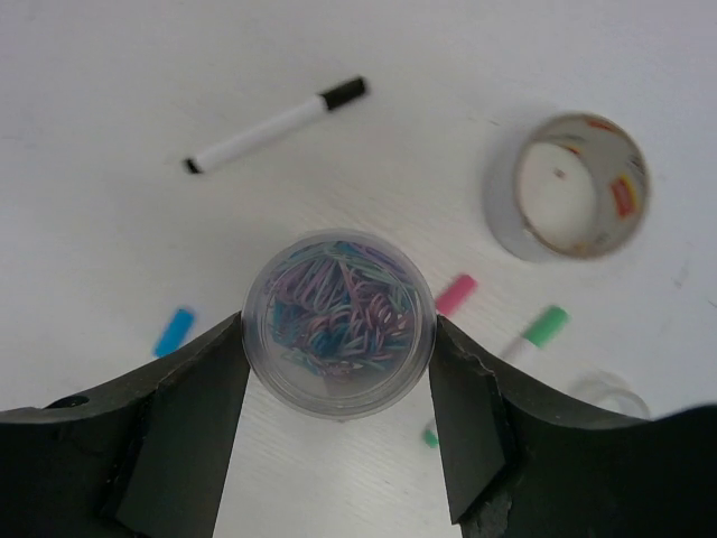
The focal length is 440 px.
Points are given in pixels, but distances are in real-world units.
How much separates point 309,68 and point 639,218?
0.718 ft

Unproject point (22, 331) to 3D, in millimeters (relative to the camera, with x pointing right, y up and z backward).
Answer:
(-204, -34, -263)

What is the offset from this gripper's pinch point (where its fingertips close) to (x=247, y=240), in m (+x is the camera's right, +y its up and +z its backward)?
(-0.064, 0.039, -0.125)

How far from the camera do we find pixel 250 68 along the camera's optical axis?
27.5cm

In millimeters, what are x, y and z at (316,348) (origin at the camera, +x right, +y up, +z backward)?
(-14, -24, -147)

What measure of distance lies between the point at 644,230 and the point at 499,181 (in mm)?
116

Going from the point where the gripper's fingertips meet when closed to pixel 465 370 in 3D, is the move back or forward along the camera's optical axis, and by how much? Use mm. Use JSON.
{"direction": "back", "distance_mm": 51}

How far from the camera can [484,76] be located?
288 millimetres

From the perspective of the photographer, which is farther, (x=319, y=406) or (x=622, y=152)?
(x=622, y=152)

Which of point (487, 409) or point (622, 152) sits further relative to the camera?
point (622, 152)

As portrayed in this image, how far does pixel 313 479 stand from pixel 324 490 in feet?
0.03

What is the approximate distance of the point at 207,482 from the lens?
0.10 m

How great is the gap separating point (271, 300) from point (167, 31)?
0.22m

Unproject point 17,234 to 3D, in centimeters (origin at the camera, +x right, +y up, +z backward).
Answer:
(-20.8, 2.5, -26.4)

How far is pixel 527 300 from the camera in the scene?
0.29m

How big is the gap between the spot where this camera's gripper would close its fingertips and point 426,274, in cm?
14.5

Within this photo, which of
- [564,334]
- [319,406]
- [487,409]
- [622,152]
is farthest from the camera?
[564,334]

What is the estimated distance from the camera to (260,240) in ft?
0.90

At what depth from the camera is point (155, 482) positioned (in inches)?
3.05

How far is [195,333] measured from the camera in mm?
272

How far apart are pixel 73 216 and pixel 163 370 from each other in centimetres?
22.6

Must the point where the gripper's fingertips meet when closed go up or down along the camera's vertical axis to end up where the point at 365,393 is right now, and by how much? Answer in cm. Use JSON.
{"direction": "down", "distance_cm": 2.2}

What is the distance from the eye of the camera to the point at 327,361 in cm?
14.7

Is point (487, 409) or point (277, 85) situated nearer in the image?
point (487, 409)

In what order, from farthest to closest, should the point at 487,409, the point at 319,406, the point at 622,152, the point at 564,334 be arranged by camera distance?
the point at 564,334 > the point at 622,152 > the point at 319,406 > the point at 487,409

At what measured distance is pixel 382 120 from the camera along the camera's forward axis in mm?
282

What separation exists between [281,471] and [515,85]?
294 mm
